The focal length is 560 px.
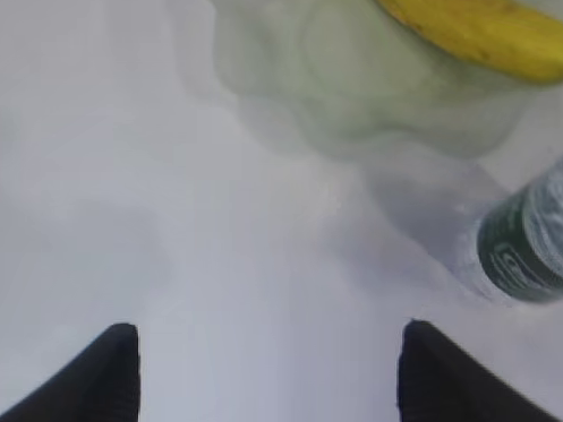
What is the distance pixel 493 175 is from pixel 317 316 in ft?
0.450

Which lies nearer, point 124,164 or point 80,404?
point 80,404

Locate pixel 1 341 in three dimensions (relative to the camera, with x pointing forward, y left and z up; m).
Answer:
(0.313, 0.159, -0.074)

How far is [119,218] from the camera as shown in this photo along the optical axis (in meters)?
0.335

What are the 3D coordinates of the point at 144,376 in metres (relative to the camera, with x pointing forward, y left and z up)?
(0.309, 0.077, -0.093)

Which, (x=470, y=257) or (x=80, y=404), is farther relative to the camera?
(x=470, y=257)

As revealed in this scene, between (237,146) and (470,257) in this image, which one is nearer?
(470,257)

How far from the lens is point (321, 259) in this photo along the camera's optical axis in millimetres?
329

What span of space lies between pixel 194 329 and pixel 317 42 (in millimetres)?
199

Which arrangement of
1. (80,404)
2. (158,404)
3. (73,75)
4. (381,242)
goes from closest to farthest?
(80,404)
(158,404)
(381,242)
(73,75)

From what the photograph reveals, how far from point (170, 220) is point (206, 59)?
111 mm

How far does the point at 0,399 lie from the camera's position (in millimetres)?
304

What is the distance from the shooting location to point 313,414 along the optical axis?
0.305 meters

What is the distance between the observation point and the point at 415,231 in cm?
33.5

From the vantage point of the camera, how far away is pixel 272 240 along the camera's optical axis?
0.332 metres

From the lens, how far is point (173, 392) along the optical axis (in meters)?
0.307

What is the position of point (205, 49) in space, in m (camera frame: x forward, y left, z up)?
(0.368, 0.050, 0.107)

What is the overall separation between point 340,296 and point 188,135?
0.138m

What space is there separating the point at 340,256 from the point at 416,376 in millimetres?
223

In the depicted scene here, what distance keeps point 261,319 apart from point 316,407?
0.185 feet

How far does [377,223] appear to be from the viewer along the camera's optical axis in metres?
0.336

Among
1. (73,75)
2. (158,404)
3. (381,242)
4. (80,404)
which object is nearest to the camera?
(80,404)

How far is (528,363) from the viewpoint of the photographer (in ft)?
1.030
